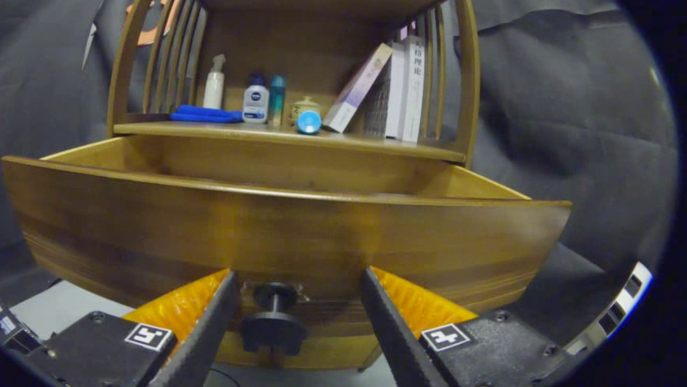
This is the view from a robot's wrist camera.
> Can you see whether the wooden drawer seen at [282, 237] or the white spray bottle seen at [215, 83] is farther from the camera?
the white spray bottle
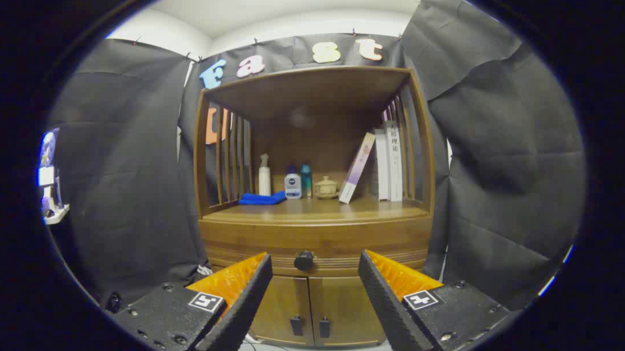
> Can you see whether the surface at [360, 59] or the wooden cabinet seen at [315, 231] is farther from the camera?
the surface at [360, 59]
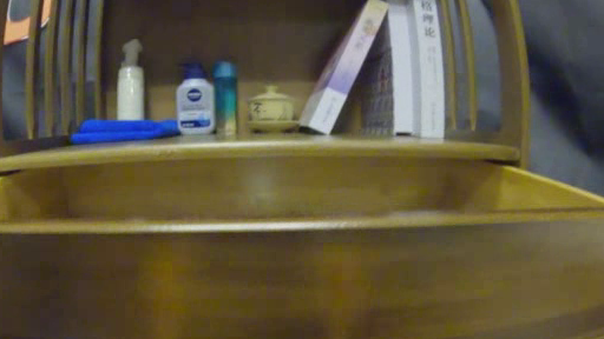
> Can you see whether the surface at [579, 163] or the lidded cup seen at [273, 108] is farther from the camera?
the surface at [579, 163]
